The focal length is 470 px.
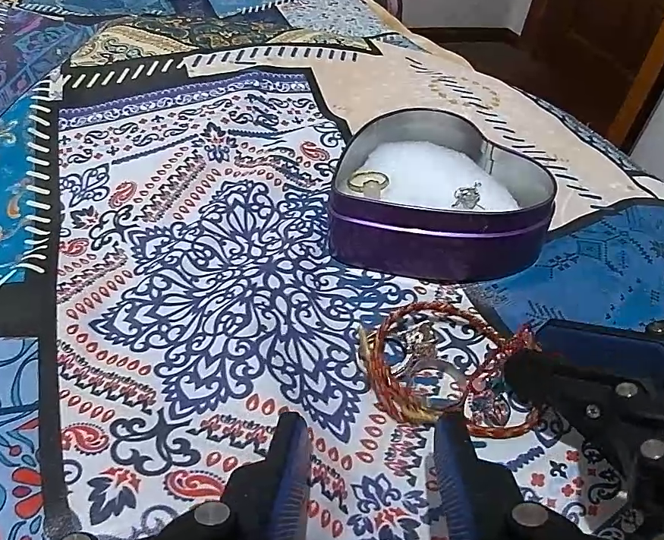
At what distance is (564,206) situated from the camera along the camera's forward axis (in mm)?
226

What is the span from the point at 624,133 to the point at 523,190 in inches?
44.73

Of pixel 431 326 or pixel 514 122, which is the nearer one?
pixel 431 326

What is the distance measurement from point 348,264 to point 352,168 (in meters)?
0.044

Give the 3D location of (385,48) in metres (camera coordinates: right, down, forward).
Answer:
(0.042, -0.187, 0.362)

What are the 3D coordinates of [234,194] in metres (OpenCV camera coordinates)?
(-0.048, -0.037, 0.222)

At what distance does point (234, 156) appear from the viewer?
24.5 cm

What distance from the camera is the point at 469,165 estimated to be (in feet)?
0.740

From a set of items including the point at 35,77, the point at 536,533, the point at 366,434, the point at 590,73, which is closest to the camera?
the point at 536,533

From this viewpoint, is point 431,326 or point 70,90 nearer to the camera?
point 431,326

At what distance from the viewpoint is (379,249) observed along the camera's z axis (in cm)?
18.7

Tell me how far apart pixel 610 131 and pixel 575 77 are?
2.748 ft

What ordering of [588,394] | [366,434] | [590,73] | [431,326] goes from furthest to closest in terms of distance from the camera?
1. [590,73]
2. [431,326]
3. [366,434]
4. [588,394]

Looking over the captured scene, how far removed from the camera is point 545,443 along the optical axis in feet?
0.459

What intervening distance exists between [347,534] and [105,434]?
0.074 m

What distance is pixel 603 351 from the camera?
14.6cm

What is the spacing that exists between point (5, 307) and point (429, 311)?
0.552 ft

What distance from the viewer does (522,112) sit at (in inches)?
12.07

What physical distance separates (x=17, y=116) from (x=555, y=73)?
7.067ft

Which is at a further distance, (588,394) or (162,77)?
(162,77)

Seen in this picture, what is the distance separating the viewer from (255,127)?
0.865ft

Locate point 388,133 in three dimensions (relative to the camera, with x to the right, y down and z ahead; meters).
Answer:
(0.028, -0.071, 0.234)

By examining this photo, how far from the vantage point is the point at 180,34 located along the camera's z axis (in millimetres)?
298
